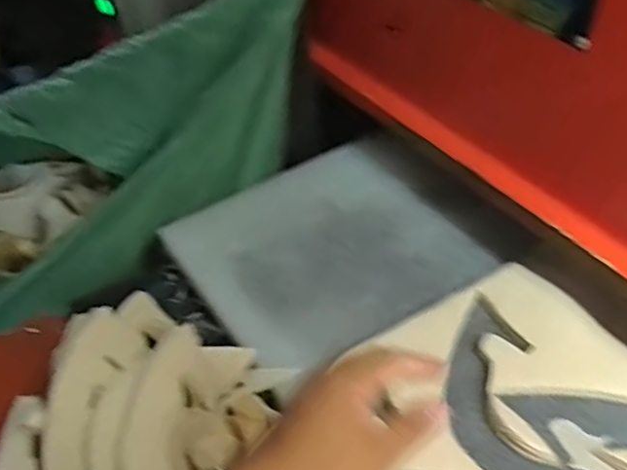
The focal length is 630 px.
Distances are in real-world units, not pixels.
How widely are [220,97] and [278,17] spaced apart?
0.106m

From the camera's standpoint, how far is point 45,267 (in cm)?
75.3

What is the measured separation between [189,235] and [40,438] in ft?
0.913

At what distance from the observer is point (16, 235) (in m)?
0.894

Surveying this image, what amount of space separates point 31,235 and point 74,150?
21.1cm

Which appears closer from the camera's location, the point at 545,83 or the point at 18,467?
the point at 18,467

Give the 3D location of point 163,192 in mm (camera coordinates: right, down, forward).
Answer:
(-175, -47, 764)

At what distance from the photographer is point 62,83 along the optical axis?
0.789 metres

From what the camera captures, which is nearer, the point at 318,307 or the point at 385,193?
the point at 318,307

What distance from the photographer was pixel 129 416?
0.506m

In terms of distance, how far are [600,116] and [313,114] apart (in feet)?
1.019

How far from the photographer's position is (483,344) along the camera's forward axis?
556mm

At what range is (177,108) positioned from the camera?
0.755 meters

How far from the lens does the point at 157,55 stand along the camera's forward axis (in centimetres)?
77.7

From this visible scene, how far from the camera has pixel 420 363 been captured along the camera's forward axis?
384 mm

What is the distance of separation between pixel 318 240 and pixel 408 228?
0.319ft

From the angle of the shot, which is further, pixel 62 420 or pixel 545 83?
pixel 545 83

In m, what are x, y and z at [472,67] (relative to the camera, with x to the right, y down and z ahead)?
(0.166, -0.170, 0.680)

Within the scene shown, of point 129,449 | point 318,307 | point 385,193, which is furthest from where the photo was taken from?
point 385,193

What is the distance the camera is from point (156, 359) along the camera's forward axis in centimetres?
54.8

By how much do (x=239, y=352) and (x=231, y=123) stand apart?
0.288 m

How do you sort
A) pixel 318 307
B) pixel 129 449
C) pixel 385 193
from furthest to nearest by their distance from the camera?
pixel 385 193
pixel 318 307
pixel 129 449

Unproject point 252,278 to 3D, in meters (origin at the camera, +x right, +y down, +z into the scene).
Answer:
(-0.063, 0.048, 0.670)
